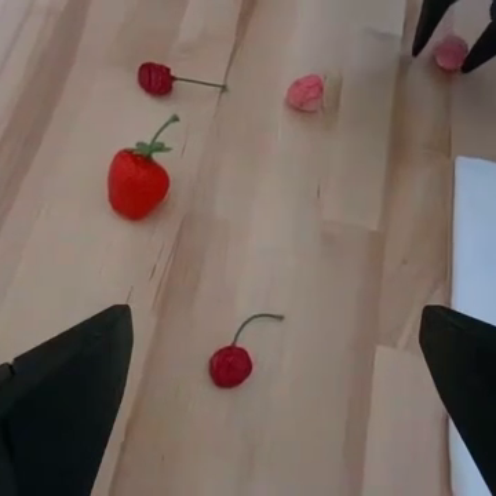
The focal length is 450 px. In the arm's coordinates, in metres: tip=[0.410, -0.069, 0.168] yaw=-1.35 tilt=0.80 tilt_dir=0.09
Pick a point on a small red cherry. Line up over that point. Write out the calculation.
Small red cherry: at (229, 360)
Where the gripper would land: (217, 408)
Offset right in the image ≈ 0.006 m
Offset up in the image ≈ 0.025 m
Image right, in the arm's axes = (cos(yaw), sin(yaw)) = (cos(-1.35), sin(-1.35)) = (0.219, -0.976)
Image up, in the arm's axes = (-sin(yaw), cos(yaw)) = (0.976, 0.219)
Move = offset right × image right + offset up × image up = 0.006 × (0.219, -0.976) + 0.025 × (0.976, 0.219) = (0.026, 0.000) m
Goal = tip + move = (0.410, -0.069) + (0.026, 0.000) = (0.436, -0.069) m
Length of the move = √(0.026² + 0.000²) = 0.026 m
Already lined up (within 0.02 m)? 0.026 ≥ 0.02, so no
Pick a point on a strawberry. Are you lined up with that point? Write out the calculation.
Strawberry: at (138, 174)
Where the gripper would land: (217, 408)
Offset right in the image ≈ -0.055 m
Offset up in the image ≈ 0.132 m
Image right, in the arm's axes = (cos(yaw), sin(yaw)) = (cos(-1.35), sin(-1.35)) = (0.219, -0.976)
Image up, in the arm's axes = (-sin(yaw), cos(yaw)) = (0.976, 0.219)
Move = offset right × image right + offset up × image up = -0.055 × (0.219, -0.976) + 0.132 × (0.976, 0.219) = (0.117, 0.083) m
Goal = tip + move = (0.410, -0.069) + (0.117, 0.083) = (0.527, 0.014) m
Length of the move = √(0.117² + 0.083²) = 0.143 m
Lined up (within 0.02 m)? 0.143 ≥ 0.02, so no
